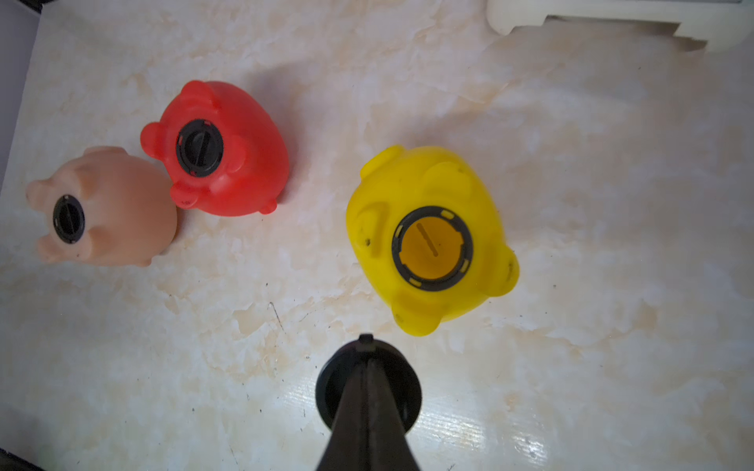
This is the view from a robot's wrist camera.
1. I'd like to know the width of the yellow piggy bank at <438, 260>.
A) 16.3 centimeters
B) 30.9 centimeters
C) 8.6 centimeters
C) 8.6 centimeters
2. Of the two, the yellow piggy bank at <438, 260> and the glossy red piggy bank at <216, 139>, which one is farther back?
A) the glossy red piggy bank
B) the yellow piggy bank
A) the glossy red piggy bank
